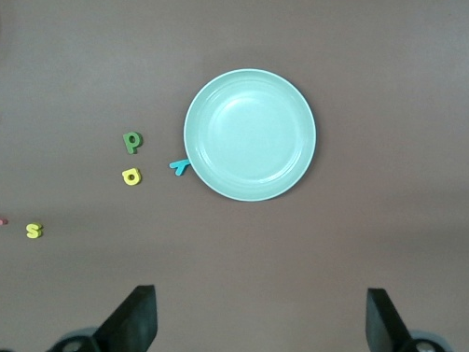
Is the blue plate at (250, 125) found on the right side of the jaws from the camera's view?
no
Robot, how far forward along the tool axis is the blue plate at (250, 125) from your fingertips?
16.0 inches
